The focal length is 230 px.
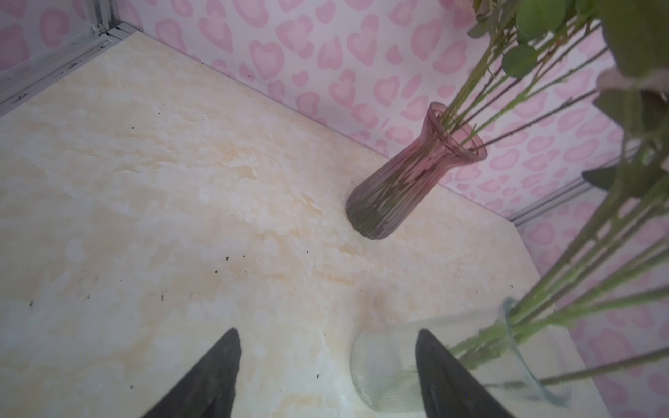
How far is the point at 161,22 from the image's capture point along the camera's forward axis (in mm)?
459

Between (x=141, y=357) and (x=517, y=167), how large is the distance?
2.887 ft

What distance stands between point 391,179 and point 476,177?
491 mm

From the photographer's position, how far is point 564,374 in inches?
6.81

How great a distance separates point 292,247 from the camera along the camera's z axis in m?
0.350

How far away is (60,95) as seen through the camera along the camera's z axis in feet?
1.018

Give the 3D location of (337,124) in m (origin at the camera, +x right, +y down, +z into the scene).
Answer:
(0.031, -0.200, 0.598)

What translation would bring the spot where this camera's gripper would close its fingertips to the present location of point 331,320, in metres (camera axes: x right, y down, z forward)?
(0.009, 0.092, 0.225)

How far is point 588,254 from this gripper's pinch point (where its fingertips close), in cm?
15.8

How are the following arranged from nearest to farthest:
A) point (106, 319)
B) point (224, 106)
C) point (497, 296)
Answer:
point (106, 319) → point (224, 106) → point (497, 296)

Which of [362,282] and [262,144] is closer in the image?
[362,282]

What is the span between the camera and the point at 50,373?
18.8cm

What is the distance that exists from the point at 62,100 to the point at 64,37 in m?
0.195

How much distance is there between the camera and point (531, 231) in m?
0.773

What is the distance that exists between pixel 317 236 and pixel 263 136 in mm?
211

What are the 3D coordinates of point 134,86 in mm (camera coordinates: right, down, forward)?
(-303, -182, 371)

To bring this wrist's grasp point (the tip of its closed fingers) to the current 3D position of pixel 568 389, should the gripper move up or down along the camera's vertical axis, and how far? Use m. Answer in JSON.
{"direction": "down", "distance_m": 0.067}

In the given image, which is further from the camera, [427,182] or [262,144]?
[262,144]

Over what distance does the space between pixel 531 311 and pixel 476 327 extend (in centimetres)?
4.1

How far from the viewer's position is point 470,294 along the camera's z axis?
0.484m

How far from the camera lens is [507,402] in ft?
0.580

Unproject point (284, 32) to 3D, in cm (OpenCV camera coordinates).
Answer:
(-8.1, -32.5, 46.0)

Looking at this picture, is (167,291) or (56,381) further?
(167,291)

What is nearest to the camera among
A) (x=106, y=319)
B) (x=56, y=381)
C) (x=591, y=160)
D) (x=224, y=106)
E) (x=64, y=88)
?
(x=56, y=381)

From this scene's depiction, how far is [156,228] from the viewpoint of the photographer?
0.280m

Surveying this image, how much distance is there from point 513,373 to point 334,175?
382mm

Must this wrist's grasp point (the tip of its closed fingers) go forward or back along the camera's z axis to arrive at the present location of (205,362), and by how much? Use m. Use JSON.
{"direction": "back", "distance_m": 0.019}
